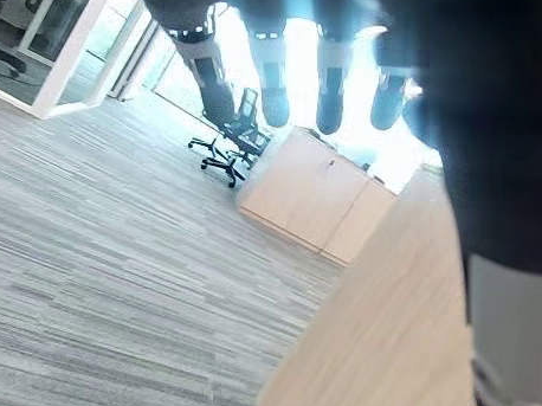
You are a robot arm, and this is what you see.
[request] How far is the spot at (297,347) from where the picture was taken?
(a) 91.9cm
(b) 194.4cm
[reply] a
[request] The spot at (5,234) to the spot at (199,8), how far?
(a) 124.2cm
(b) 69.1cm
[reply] a
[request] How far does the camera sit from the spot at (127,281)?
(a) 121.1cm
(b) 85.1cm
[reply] a
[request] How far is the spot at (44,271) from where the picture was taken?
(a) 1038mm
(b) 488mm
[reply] a
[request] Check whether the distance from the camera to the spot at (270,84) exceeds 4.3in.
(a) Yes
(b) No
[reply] a
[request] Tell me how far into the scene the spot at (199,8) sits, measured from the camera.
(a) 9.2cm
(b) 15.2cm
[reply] a
